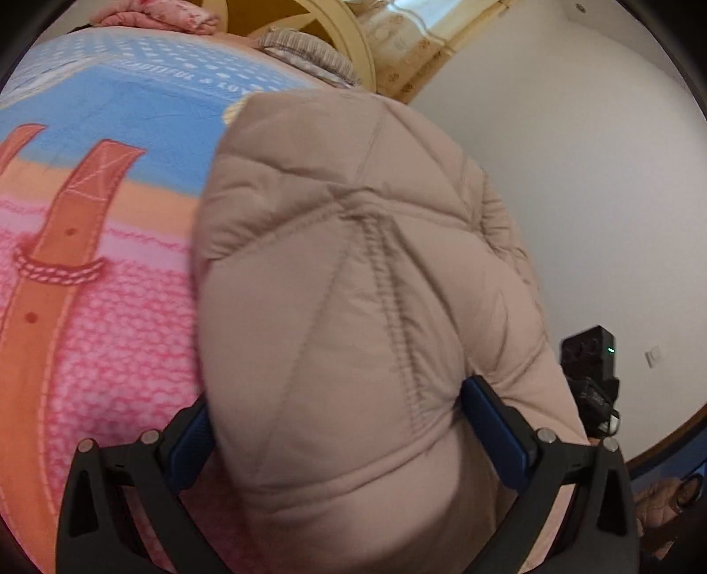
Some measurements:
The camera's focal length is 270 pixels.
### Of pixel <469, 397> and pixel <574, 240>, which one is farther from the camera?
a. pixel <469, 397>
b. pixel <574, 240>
b

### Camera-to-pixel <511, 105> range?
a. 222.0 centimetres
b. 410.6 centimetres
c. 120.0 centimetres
c

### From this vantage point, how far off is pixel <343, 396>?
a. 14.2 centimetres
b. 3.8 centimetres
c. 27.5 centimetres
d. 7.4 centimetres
d

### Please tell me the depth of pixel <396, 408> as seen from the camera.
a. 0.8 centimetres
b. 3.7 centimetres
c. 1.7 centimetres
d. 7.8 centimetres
d

